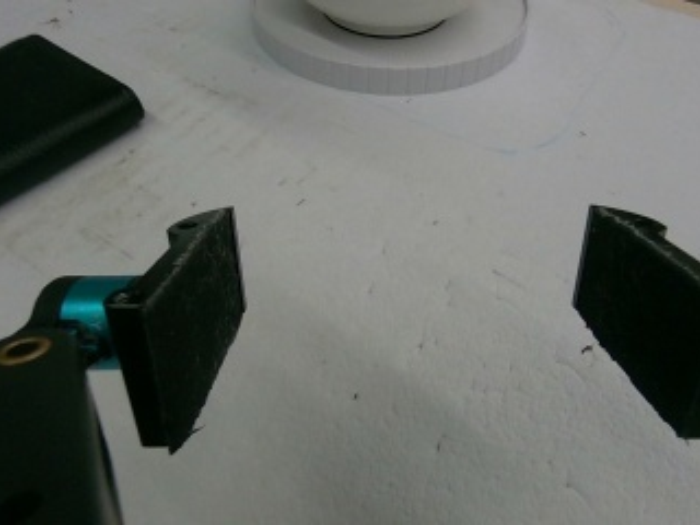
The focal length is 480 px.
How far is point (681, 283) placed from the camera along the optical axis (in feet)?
0.251

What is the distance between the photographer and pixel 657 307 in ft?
0.270

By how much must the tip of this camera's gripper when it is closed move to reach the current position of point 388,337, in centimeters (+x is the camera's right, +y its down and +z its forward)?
(-0.1, 1.9, 5.0)

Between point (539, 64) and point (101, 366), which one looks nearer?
point (101, 366)

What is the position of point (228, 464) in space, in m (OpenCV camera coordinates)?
(-0.035, 0.058, 0.138)

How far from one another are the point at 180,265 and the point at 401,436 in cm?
8.9

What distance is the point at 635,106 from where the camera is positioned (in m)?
0.239

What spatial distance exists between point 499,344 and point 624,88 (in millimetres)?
179

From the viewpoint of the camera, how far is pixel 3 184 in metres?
0.196

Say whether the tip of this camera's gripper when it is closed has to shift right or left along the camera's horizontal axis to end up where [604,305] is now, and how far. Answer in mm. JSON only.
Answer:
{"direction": "right", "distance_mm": 40}

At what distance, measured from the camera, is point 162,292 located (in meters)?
0.076

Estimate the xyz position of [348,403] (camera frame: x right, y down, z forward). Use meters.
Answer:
(0.000, 0.044, 0.148)

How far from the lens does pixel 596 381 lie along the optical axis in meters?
0.150

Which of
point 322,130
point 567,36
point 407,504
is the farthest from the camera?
point 567,36

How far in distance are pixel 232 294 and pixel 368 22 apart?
187 millimetres

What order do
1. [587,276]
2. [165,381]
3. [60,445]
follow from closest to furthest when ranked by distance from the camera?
[60,445] → [165,381] → [587,276]

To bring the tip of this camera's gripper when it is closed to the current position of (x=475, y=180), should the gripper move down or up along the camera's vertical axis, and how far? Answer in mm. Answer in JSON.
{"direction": "up", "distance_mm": 42}

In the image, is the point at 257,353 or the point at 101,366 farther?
the point at 257,353

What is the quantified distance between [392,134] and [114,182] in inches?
4.96

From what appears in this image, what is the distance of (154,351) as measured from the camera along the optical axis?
0.073m

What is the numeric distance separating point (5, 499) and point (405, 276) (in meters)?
0.141

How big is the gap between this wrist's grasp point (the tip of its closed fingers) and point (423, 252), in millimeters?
74

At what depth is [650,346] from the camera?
84 millimetres

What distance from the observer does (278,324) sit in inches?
6.51

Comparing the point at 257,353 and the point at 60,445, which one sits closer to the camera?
the point at 60,445

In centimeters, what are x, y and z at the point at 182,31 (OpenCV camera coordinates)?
(-10.0, -13.8, 28.8)
